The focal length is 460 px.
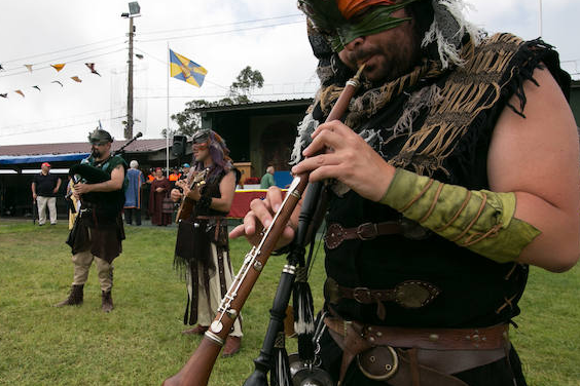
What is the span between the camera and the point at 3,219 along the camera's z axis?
61.6ft

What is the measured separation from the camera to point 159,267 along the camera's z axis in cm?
854

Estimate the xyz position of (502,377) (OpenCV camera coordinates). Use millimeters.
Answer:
(539, 475, 1237)

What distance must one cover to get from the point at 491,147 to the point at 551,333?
5064 millimetres

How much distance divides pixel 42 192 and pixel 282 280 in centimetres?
1595

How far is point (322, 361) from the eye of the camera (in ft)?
4.68

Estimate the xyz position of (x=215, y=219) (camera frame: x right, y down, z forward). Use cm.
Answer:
(-82, 29, 494)

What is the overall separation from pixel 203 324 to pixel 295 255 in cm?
391

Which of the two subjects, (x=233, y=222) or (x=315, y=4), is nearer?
(x=315, y=4)

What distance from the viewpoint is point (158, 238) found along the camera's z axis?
12.3 m

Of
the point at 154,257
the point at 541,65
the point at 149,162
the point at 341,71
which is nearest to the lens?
the point at 541,65

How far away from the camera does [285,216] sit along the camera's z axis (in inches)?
52.3

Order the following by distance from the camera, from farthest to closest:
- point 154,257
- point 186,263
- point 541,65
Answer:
point 154,257 > point 186,263 > point 541,65

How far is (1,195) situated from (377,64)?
84.2 ft

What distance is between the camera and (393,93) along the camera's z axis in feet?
4.43

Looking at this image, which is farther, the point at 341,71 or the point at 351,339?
the point at 341,71

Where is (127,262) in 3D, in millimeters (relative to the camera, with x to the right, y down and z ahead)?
(-3277, 1393, 8926)

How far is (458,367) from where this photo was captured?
1.18 meters

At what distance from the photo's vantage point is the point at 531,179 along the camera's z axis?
109cm

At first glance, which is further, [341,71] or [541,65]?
[341,71]

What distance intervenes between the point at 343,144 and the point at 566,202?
0.50 m

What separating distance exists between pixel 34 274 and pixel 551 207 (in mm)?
8422

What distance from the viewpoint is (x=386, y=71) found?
4.41 ft
